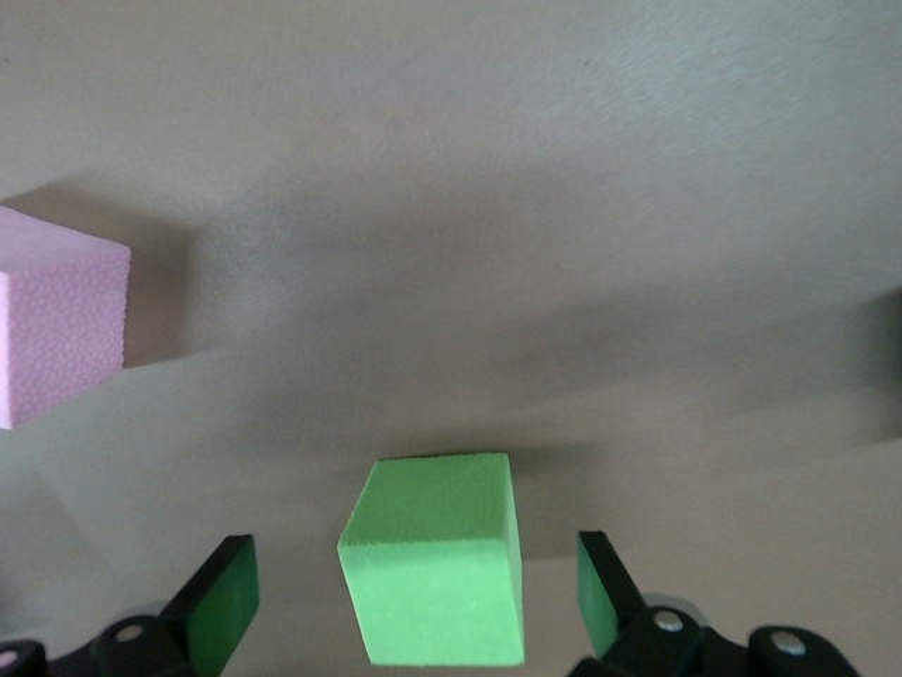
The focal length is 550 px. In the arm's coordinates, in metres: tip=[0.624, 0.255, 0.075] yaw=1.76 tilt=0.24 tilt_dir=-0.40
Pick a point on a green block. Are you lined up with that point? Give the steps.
Green block: at (430, 539)
Spot straight below the gripper: (452, 420)
Gap right in the image ≈ 0.000 m
Gap up in the image ≈ -0.018 m
Image right, in the arm's axes = (cos(yaw), sin(yaw)) = (cos(1.76), sin(1.76)) = (-0.188, 0.982)
Image up, in the arm's axes = (-sin(yaw), cos(yaw)) = (-0.982, -0.188)
Move = gap right · image right + gap up · image up = 0.000 · (-0.188, 0.982) + (-0.018) · (-0.982, -0.188) = (0.018, 0.003) m
New position = tip + move = (0.624, 0.255) + (0.018, 0.003) = (0.642, 0.258) m
Length of the move = √(0.018² + 0.003²) = 0.018 m
Lined up (within 0.02 m)? 0.018 < 0.02, so yes
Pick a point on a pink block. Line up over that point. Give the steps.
Pink block: at (64, 278)
Spot straight below the gripper: (452, 420)
Gap right in the image ≈ -0.139 m
Gap up in the image ≈ 0.068 m
Image right, in the arm's axes = (cos(yaw), sin(yaw)) = (cos(1.76), sin(1.76)) = (-0.188, 0.982)
Image up, in the arm's axes = (-sin(yaw), cos(yaw)) = (-0.982, -0.188)
Move = gap right · image right + gap up · image up = -0.139 · (-0.188, 0.982) + 0.068 · (-0.982, -0.188) = (-0.041, -0.149) m
New position = tip + move = (0.624, 0.255) + (-0.041, -0.149) = (0.583, 0.106) m
Length of the move = √((-0.041)² + (-0.149)²) = 0.155 m
Lined up already (within 0.02 m)? 0.155 ≥ 0.02, so no
